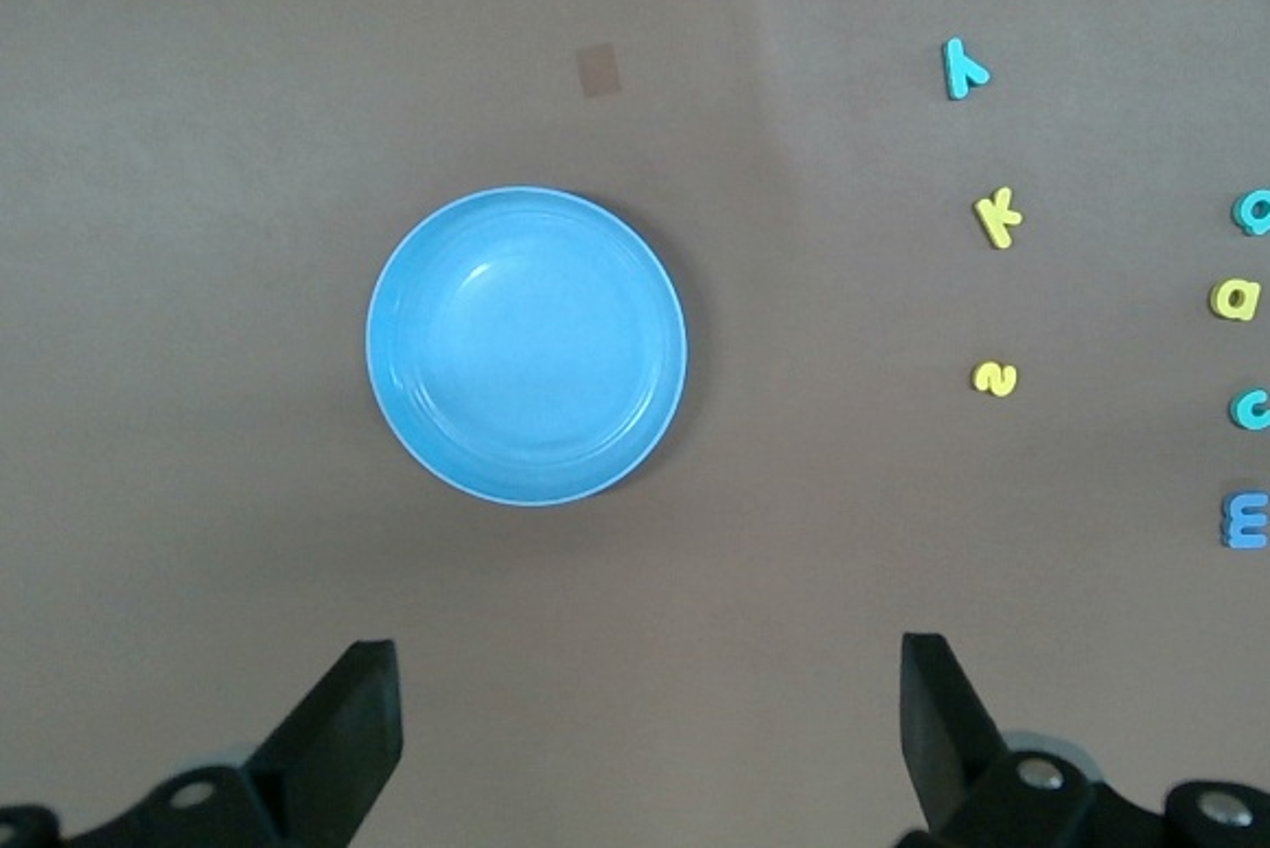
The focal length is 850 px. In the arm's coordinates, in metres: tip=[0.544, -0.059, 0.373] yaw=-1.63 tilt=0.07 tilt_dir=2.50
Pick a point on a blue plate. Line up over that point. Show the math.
Blue plate: at (528, 327)
Spot straight below the gripper: (714, 341)
Error right in the image ≈ -0.117 m
Error up in the image ≈ 0.012 m
Image right, in the arm's axes = (cos(yaw), sin(yaw)) = (cos(-1.63), sin(-1.63)) = (-0.059, -0.998)
Image up, in the arm's axes = (-sin(yaw), cos(yaw)) = (0.998, -0.059)
Move = error right · image right + error up · image up = -0.117 · (-0.059, -0.998) + 0.012 · (0.998, -0.059) = (0.019, 0.116) m
New position = tip + move = (0.544, -0.059) + (0.019, 0.116) = (0.563, 0.057) m
Distance to move = √(0.019² + 0.116²) = 0.118 m
Lined up before moving (within 0.02 m)? 0.118 ≥ 0.02, so no
